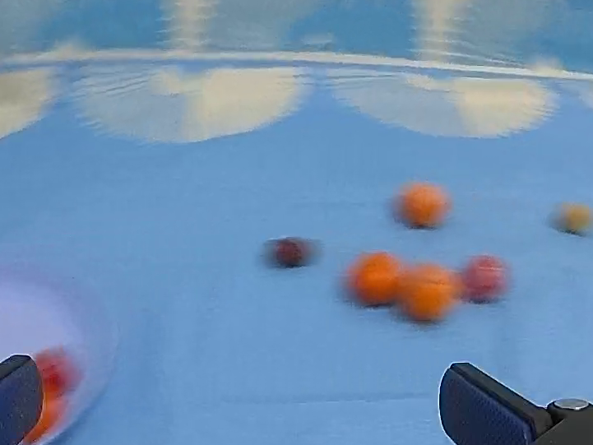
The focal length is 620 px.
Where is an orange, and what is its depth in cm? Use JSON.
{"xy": [372, 279], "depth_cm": 41.4}
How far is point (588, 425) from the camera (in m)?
0.08
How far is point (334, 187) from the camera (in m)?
0.55
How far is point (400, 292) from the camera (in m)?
0.41
